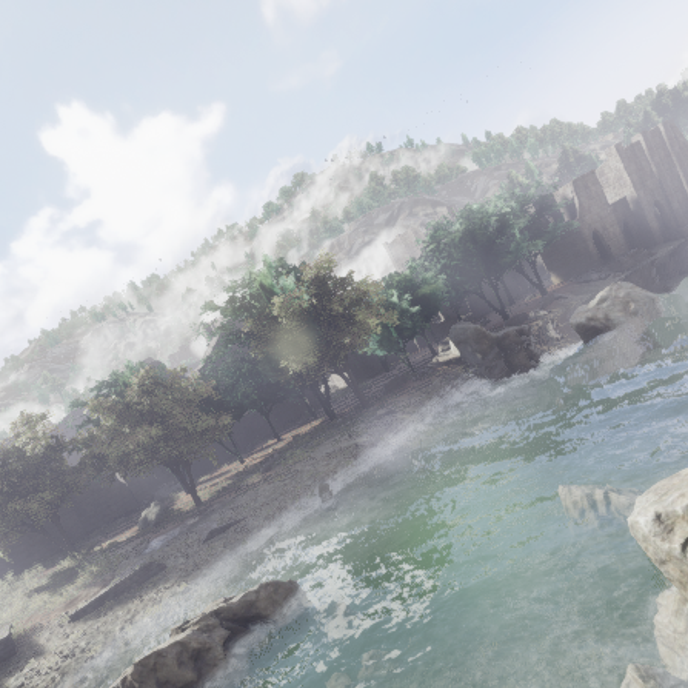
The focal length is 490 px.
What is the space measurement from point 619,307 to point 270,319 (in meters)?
23.0

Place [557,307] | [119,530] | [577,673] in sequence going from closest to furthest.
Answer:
[577,673] → [119,530] → [557,307]

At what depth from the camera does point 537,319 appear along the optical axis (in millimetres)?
46382

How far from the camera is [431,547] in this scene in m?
16.1

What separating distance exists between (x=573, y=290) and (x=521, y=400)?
29194 millimetres

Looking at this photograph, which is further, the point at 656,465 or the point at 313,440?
the point at 313,440

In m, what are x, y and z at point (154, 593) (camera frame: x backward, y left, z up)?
(-19.08, 7.72, -10.21)

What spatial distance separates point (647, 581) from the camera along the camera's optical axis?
10.7 meters

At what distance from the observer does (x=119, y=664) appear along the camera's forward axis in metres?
15.7

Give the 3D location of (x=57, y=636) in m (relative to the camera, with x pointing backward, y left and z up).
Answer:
(-17.75, 11.00, -11.27)

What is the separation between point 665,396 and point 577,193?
4175 cm

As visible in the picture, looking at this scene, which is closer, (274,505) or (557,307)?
(274,505)

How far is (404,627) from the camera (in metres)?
12.2

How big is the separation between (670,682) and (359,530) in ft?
44.0

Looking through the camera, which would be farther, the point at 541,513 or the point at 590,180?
the point at 590,180

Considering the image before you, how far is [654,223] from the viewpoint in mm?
60329

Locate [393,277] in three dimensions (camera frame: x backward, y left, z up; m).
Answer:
(-43.84, -4.27, 5.56)

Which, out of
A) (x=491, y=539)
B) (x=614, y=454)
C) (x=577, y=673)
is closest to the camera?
(x=577, y=673)

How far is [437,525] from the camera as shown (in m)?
17.4

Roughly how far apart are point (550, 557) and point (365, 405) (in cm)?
2311

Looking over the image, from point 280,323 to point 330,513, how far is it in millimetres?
15416

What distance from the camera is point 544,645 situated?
10005mm

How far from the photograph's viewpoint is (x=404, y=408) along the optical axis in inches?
1281
